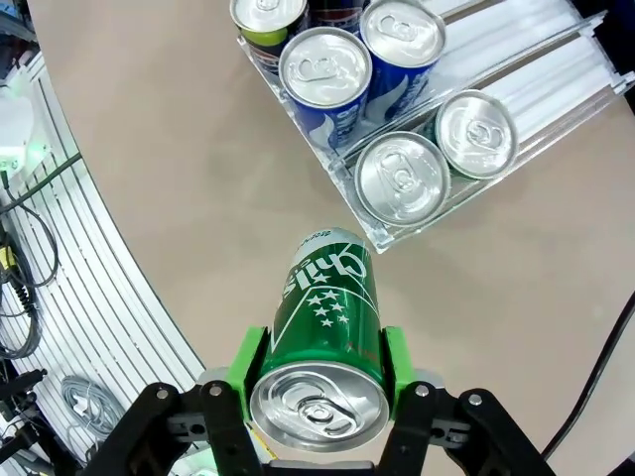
Next, the distance between the surface at x=551, y=174 and the surface at x=556, y=380. Give it in centimetres. Leave out the unit.

23.7

What's the range from the camera to the surface at x=611, y=285 (centimetres)? Leave out the unit.

31.3

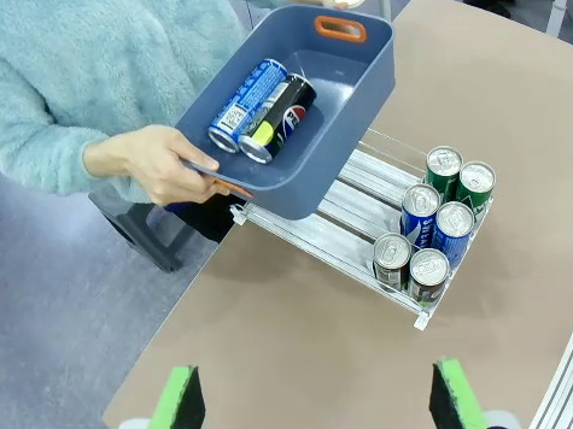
Next, the distance between the surface at x=234, y=419 and the surface at x=357, y=178. Give it in centimetres. Leave out the unit.

45.7

What's the range from the camera to the surface at x=234, y=419 (centimetres)? Leave out the unit.

62.0

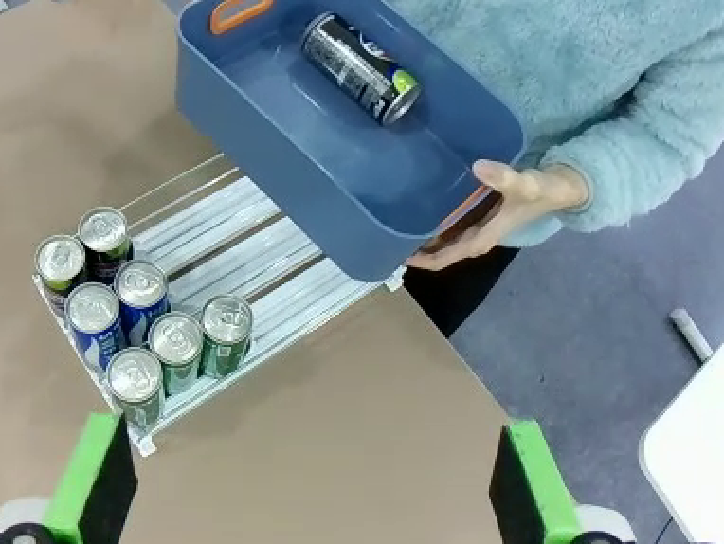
Next, the distance between the surface at x=707, y=309 and the surface at x=97, y=21. Give it in centimetres. Leave out the unit.

208.2

What's the range from the camera to the surface at x=707, y=309 (centimetres)? Leave out the unit.

215.4

